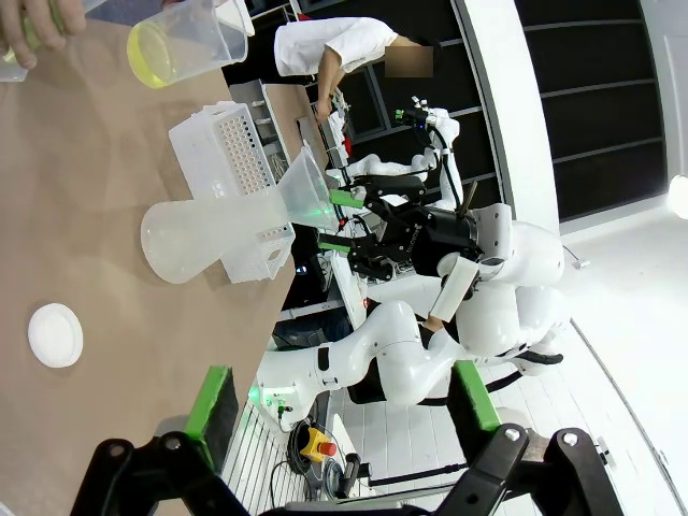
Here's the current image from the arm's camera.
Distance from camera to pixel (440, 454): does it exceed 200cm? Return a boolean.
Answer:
True
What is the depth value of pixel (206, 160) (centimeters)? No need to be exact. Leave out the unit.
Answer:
53
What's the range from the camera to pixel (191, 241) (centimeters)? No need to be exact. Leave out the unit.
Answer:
41
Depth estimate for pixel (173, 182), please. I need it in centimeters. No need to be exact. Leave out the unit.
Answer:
52
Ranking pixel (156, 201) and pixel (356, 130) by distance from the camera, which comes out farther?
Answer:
pixel (356, 130)
